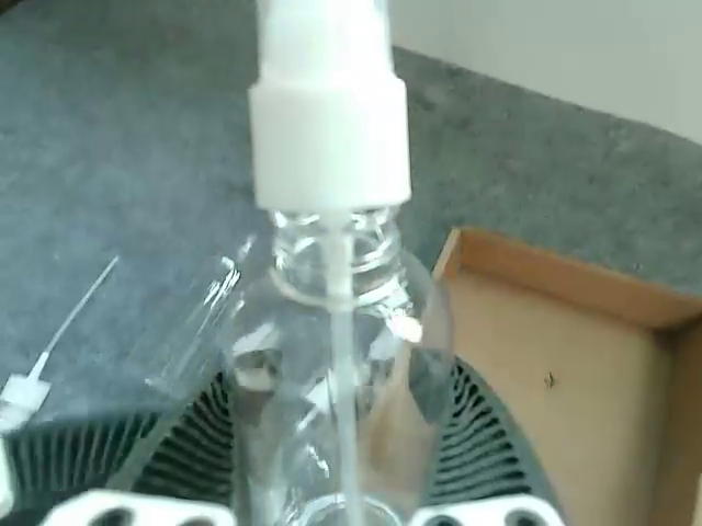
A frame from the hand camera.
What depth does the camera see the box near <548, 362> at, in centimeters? 29.5
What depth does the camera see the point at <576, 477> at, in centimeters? 26.3
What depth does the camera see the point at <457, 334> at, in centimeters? 30.7
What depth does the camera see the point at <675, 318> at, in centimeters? 28.6
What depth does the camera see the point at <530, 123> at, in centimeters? 39.6
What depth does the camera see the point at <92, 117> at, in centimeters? 43.4
